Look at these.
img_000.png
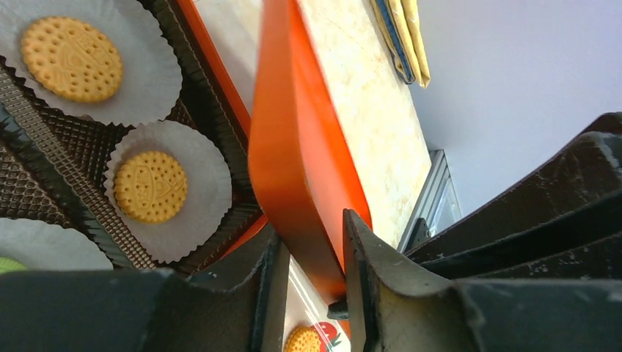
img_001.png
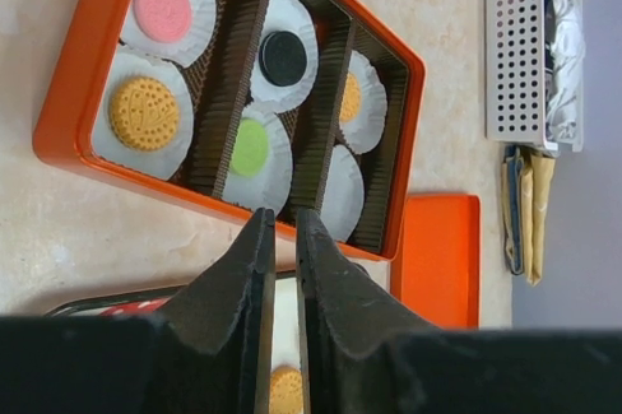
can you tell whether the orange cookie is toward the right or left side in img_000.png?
left
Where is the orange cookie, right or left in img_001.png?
left
